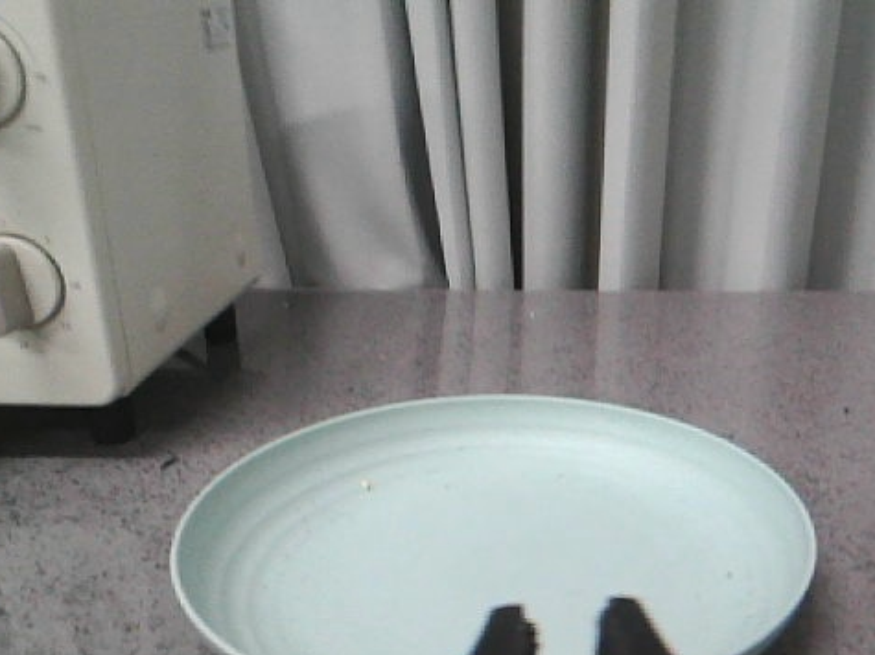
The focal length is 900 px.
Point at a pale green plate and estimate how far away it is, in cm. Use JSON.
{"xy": [347, 560], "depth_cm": 30.6}
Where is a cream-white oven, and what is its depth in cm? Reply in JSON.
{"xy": [116, 240], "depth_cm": 35.8}
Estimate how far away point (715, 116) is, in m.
0.66
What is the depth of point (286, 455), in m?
0.34
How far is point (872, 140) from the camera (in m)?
0.67
